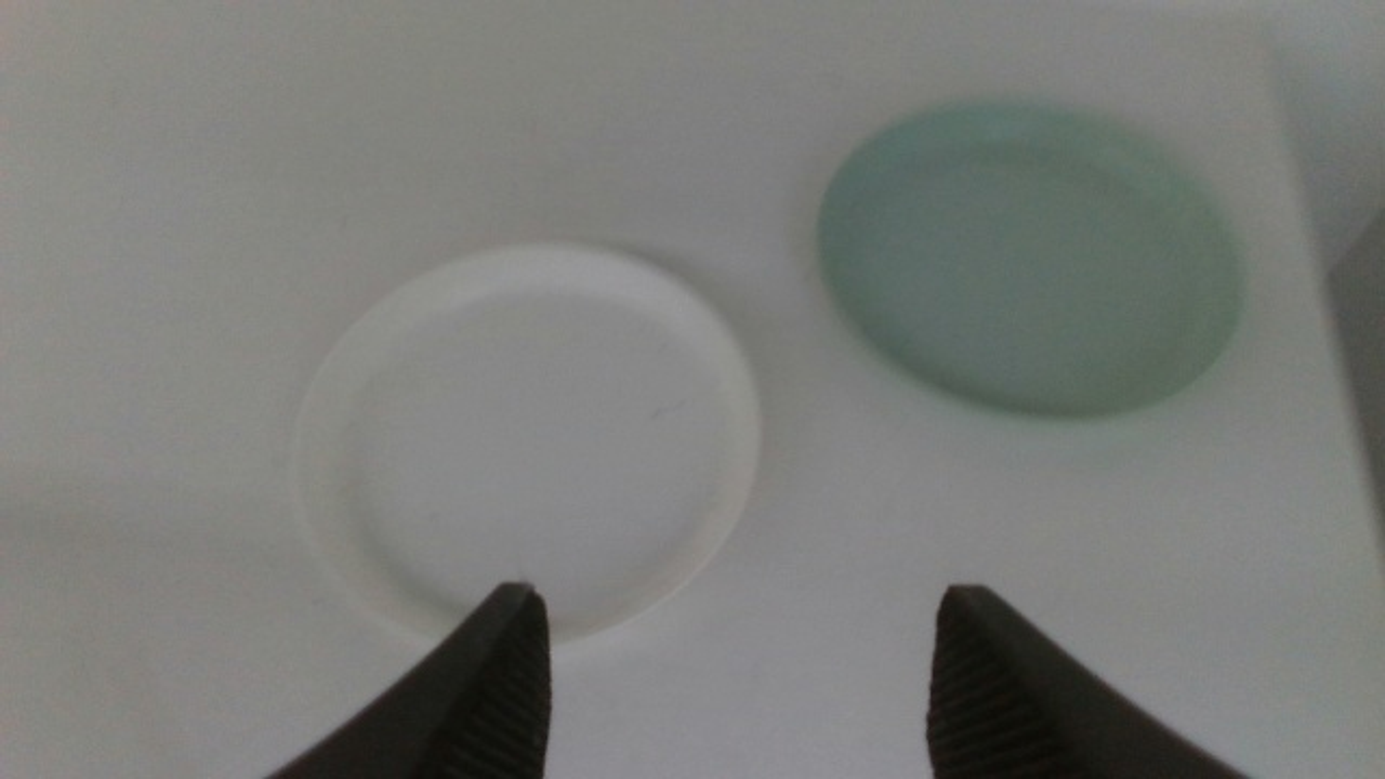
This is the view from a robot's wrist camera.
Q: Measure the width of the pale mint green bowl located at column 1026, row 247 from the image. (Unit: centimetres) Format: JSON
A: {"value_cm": 18.2}
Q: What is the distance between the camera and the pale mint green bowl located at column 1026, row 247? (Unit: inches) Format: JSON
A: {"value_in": 17.7}
